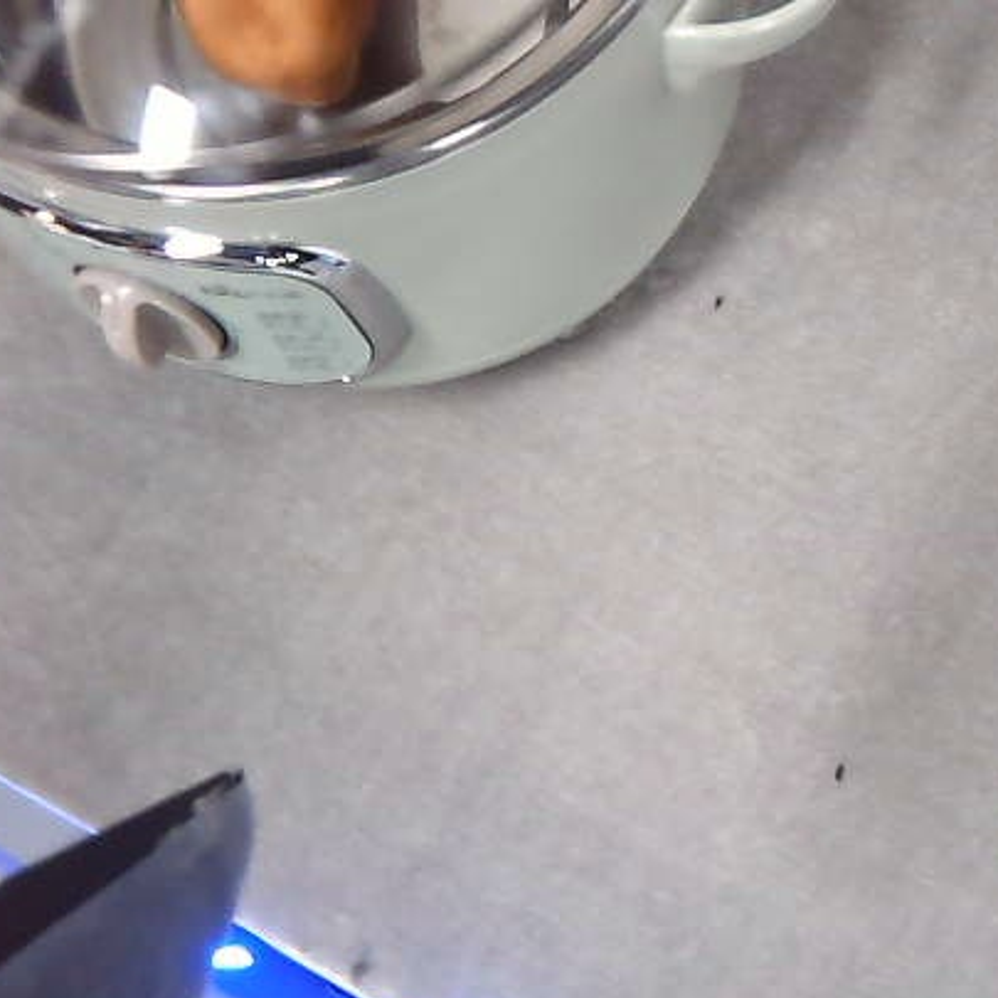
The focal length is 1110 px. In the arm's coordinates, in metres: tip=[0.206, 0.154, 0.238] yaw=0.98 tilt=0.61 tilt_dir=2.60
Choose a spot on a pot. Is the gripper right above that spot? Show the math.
Pot: pixel (518, 247)
Where the gripper would land: (673, 837)
Error right in the image ≈ -0.041 m
Error up in the image ≈ 0.155 m
Image right, in the arm's axes = (cos(yaw), sin(yaw)) = (cos(0.98), sin(0.98)) = (0.557, 0.830)
Image up, in the arm's axes = (-sin(yaw), cos(yaw)) = (-0.830, 0.557)
Move = error right × image right + error up × image up = -0.041 × (0.557, 0.830) + 0.155 × (-0.830, 0.557) = (-0.151, 0.052) m
Goal = tip + move = (0.206, 0.154) + (-0.151, 0.052) = (0.055, 0.206) m
Length of the move = √((-0.151)² + 0.052²) = 0.160 m
Lined up (within 0.02 m)? 0.160 ≥ 0.02, so no
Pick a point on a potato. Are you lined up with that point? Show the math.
Potato: pixel (282, 38)
Where the gripper would land: (673, 837)
Error right in the image ≈ -0.104 m
Error up in the image ≈ 0.205 m
Image right, in the arm's axes = (cos(yaw), sin(yaw)) = (cos(0.98), sin(0.98)) = (0.557, 0.830)
Image up, in the arm's axes = (-sin(yaw), cos(yaw)) = (-0.830, 0.557)
Move = error right × image right + error up × image up = -0.104 × (0.557, 0.830) + 0.205 × (-0.830, 0.557) = (-0.228, 0.028) m
Goal = tip + move = (0.206, 0.154) + (-0.228, 0.028) = (-0.022, 0.182) m
Length of the move = √((-0.228)² + 0.028²) = 0.230 m
Lined up (within 0.02 m)? 0.230 ≥ 0.02, so no
